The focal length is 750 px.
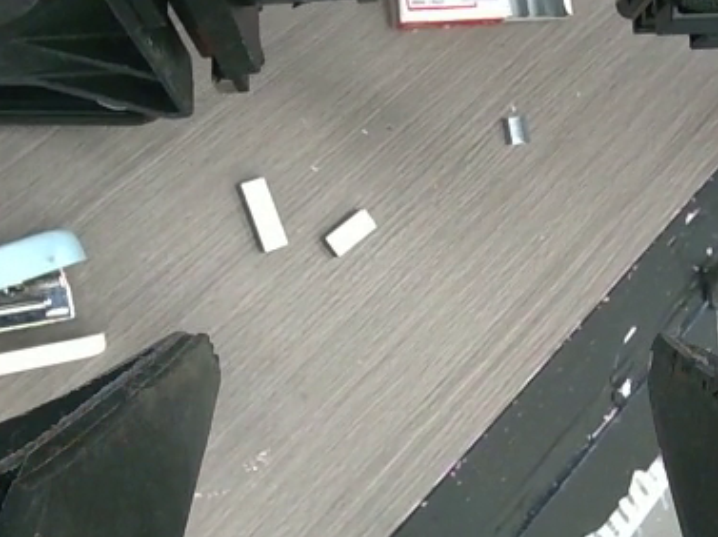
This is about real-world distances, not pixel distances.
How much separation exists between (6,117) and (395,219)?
18.6 cm

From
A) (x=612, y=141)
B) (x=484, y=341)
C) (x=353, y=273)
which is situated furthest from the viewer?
(x=612, y=141)

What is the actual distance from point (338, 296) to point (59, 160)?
0.143 meters

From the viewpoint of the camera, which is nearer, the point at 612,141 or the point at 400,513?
the point at 400,513

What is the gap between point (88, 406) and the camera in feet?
0.346

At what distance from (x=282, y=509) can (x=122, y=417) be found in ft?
0.949

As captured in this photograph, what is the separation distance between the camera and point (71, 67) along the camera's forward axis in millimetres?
246

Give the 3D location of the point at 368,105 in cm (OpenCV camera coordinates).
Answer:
(0.6, -8.6, 39.7)

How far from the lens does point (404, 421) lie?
0.404m

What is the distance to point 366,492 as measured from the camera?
39.6cm

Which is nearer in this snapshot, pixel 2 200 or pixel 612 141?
pixel 2 200

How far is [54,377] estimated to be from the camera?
1.130 feet

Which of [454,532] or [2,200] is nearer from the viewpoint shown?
[2,200]

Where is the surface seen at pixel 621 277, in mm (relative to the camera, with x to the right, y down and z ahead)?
(166, 5, 458)

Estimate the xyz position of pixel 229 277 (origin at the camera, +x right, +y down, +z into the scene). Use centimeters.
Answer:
(-6.2, 0.4, 37.1)

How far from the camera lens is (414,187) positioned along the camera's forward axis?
1.332 feet

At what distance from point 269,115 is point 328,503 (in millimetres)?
199

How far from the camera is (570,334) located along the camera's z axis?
44.4cm

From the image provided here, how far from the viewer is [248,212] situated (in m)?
0.373

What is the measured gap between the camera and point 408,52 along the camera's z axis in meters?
0.405

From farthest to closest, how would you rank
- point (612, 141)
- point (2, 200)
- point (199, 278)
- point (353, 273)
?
point (612, 141) → point (353, 273) → point (199, 278) → point (2, 200)

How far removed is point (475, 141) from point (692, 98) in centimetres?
17.5

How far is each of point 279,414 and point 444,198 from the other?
0.144 metres
